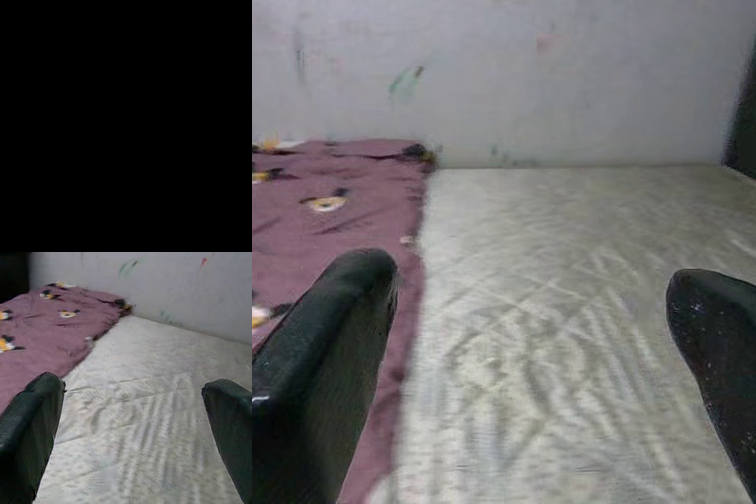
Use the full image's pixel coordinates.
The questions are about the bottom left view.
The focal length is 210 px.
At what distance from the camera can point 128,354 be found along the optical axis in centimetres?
93.7

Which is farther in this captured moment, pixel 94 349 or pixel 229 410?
pixel 94 349

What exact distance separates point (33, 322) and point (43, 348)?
0.863 ft

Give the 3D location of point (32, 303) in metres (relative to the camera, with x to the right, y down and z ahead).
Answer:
(-0.514, -0.408, 1.159)

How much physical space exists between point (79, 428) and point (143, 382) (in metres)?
0.315

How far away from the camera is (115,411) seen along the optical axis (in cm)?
63.0

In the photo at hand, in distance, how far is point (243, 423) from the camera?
73 millimetres

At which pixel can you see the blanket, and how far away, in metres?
[12,341], 0.821 metres

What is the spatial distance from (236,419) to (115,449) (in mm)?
477

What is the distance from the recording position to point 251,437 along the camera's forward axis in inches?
2.73

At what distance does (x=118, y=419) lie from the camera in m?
0.608

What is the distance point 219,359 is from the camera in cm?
106.1

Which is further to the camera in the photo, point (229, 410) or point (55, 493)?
point (55, 493)

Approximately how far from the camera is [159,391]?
756 mm

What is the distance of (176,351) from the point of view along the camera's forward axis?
105.0cm

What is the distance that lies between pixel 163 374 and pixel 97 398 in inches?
11.99

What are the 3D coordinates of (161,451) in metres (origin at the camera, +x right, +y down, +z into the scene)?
(0.088, 0.184, 0.544)

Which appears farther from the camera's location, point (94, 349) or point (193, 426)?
point (94, 349)
